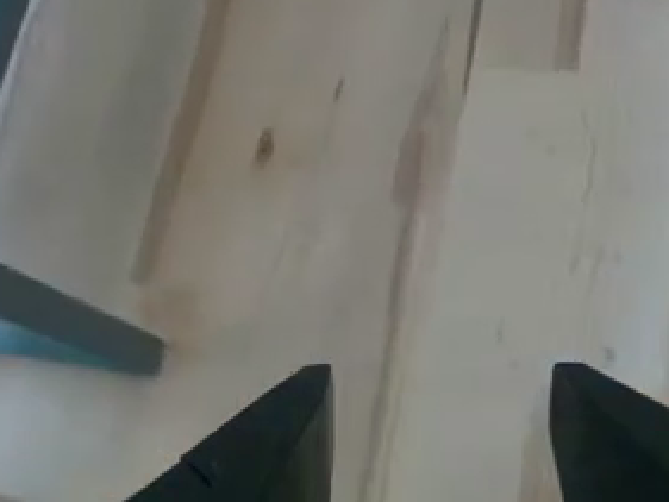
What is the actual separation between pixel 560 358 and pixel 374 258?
0.081m

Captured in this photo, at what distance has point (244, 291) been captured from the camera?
0.319 m

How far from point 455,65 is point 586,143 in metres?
0.066

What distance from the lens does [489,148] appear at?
1.003ft

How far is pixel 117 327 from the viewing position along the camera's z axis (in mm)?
285

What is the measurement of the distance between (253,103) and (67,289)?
0.380ft

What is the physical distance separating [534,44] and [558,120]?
37 mm

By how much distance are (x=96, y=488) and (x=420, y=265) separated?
156 millimetres

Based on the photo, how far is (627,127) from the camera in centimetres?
29.1

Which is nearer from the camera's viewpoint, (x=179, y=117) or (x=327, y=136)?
(x=327, y=136)

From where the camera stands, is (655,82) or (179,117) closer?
(655,82)

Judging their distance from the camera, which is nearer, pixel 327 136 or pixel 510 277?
pixel 510 277

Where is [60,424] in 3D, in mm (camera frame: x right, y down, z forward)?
(-113, 72, 324)

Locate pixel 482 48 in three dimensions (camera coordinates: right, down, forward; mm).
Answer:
(62, -85, 321)

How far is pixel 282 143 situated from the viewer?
33.5 cm

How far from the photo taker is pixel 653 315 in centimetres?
26.7

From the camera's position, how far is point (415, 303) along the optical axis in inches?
11.62

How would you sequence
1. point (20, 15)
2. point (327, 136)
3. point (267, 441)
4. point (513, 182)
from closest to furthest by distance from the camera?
point (267, 441) < point (20, 15) < point (513, 182) < point (327, 136)

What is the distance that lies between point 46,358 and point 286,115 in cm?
14.7

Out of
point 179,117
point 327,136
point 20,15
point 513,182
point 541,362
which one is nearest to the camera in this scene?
point 20,15

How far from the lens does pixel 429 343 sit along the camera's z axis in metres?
0.289

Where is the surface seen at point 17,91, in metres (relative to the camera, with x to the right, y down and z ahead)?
(-0.156, -0.079, 0.389)

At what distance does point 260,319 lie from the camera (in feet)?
1.026
